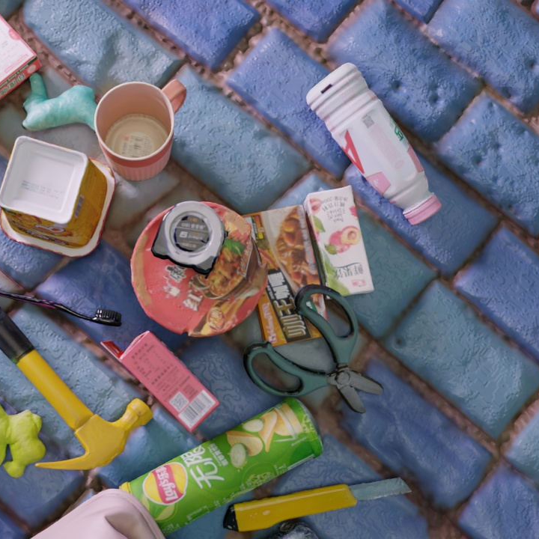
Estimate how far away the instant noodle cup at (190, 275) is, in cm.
74.0
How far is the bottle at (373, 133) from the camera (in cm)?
78.9
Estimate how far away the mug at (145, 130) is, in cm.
75.4
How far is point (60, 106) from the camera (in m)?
0.78
